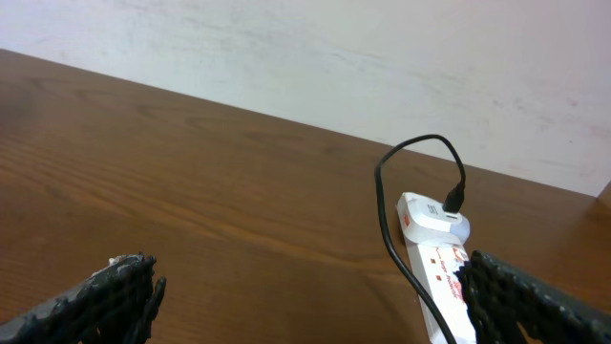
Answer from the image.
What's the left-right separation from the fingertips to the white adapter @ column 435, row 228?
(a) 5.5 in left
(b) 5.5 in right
(b) 5.5 in right
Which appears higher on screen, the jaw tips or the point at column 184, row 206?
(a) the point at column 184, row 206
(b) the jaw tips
(a) the point at column 184, row 206
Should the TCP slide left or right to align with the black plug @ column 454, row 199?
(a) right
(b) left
(a) right
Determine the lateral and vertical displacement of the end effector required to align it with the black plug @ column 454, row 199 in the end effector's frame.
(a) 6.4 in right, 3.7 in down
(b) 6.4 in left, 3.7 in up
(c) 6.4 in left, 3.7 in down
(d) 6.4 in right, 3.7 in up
(a) 6.4 in right, 3.7 in down
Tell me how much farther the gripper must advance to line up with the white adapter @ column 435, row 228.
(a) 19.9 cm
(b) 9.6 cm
(a) 19.9 cm
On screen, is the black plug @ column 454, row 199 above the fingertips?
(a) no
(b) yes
(b) yes
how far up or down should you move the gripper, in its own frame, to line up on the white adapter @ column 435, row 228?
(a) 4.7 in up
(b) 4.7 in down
(b) 4.7 in down
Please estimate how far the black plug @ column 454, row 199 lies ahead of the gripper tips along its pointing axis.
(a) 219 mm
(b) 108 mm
(a) 219 mm
